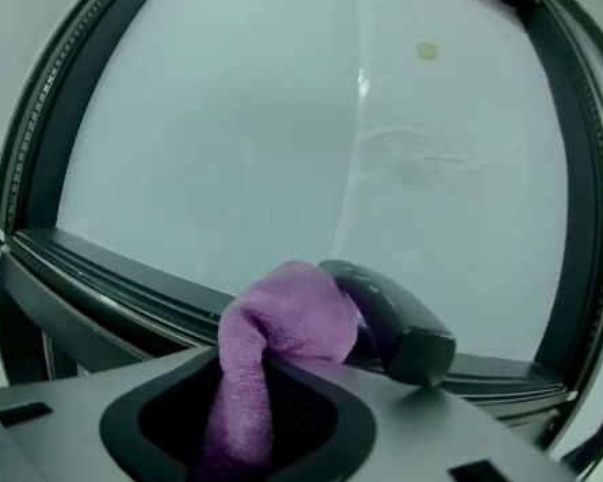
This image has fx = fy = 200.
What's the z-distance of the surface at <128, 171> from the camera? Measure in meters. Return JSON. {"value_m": 0.185}
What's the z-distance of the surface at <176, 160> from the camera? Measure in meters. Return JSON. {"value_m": 0.189}
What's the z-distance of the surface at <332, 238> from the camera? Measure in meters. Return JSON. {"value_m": 0.196}
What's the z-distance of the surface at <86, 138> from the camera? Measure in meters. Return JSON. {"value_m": 0.179}
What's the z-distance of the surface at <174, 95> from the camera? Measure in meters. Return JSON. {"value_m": 0.188}
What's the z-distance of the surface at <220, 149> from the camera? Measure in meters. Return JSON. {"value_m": 0.191}
